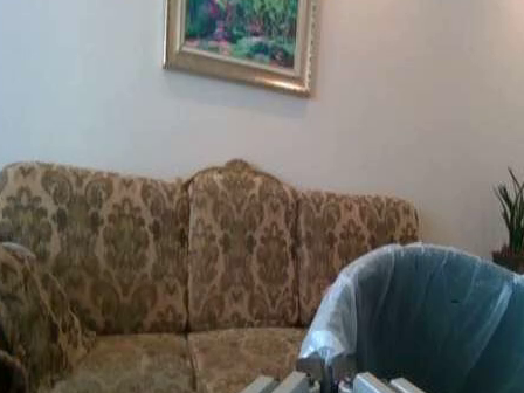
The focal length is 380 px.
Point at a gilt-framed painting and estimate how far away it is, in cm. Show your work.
Location: (240, 12)
Edges: (165, 20), (314, 26)
Size in pixels = √((314 - 165)² + (26 - 20)²) = 149 px
Physical size ≈ 80.5 cm
Depth = focal length × physical size / size in pixels = 380 × 80.5 / 149 = 205.3 cm
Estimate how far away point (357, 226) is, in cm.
204.2
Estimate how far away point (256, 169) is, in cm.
212.5
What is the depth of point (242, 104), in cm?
208.6
